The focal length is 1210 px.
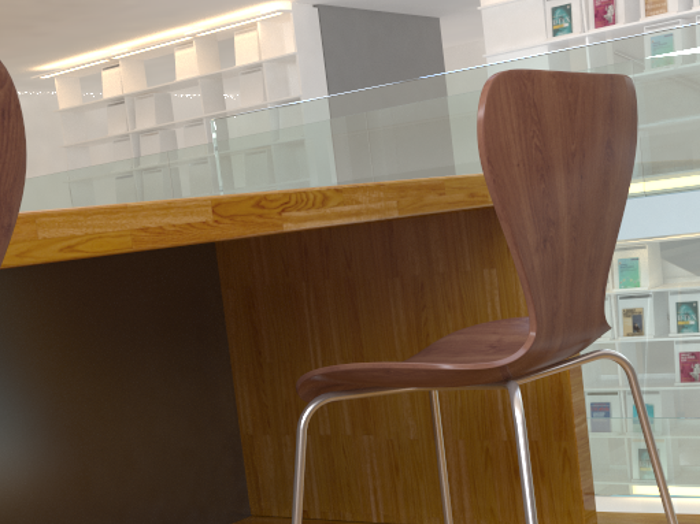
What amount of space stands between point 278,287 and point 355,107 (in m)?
0.37

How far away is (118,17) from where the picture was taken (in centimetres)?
936

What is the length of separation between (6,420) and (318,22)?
8307 mm

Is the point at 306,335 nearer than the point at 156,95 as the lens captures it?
Yes

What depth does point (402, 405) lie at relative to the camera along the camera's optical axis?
2176 mm

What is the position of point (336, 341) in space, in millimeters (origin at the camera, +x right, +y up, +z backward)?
(-26, -148, -2247)

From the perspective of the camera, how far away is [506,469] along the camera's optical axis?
6.78 feet

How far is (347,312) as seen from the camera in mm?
2227

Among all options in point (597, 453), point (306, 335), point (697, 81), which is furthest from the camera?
point (306, 335)

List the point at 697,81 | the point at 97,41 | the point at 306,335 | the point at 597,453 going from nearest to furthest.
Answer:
the point at 697,81, the point at 597,453, the point at 306,335, the point at 97,41

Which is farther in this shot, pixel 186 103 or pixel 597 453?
pixel 186 103

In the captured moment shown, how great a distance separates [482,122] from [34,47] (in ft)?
31.1

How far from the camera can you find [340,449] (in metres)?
2.27

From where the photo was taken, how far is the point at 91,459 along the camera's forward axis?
6.84ft

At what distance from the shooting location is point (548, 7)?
8.47 meters

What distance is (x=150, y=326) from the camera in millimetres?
2230

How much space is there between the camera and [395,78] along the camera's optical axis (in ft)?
35.5

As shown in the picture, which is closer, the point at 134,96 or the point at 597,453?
the point at 597,453

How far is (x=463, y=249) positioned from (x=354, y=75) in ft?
27.5

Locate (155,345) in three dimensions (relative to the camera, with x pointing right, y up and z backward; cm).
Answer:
(-36, -15, -224)

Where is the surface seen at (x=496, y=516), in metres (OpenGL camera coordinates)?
(0.25, -0.44, -2.09)

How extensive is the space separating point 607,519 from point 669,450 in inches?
6.3

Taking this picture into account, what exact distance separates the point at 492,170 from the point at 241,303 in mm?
1196
